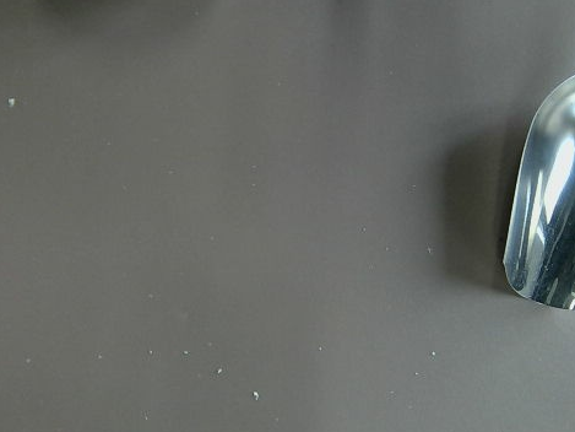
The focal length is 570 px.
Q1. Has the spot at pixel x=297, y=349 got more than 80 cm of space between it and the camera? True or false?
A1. false

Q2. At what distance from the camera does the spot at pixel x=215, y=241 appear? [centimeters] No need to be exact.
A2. 37 cm

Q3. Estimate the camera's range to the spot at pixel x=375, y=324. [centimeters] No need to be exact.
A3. 36 cm

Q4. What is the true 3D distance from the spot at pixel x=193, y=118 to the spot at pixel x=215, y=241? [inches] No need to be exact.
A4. 3 in

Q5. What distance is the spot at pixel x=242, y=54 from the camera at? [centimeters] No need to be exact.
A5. 38 cm

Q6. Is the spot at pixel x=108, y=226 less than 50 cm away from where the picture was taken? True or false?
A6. true

